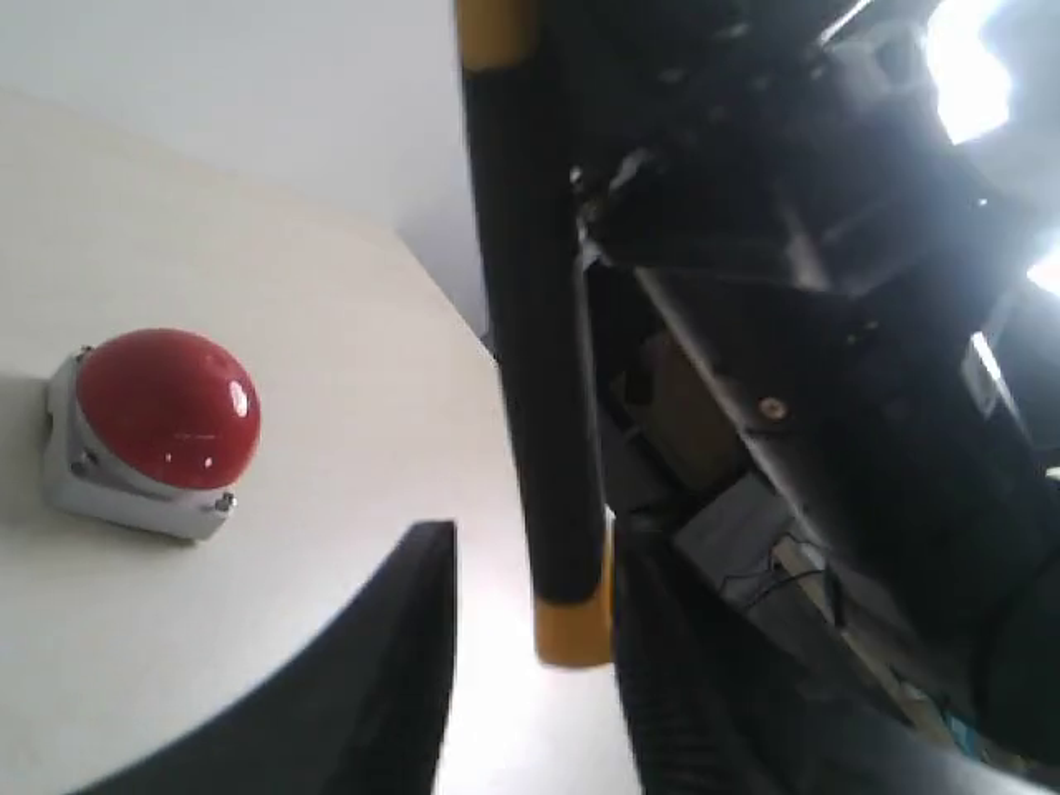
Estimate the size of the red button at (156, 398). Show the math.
Actual size: about 9.6 cm
Endpoints: (125, 526), (174, 328)
Size in pixels = sqrt((174 - 125)^2 + (526 - 328)^2) = 204 px
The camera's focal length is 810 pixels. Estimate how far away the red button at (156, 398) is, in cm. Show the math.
Depth = focal length * actual size / size in pixels = 810 * 9.6 / 204 = 38.1 cm
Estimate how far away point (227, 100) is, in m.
0.741
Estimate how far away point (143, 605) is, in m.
0.369
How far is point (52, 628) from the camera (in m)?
0.328
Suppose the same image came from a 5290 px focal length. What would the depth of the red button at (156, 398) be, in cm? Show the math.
Depth = focal length * actual size / size in pixels = 5290 * 9.6 / 204 = 248.9 cm
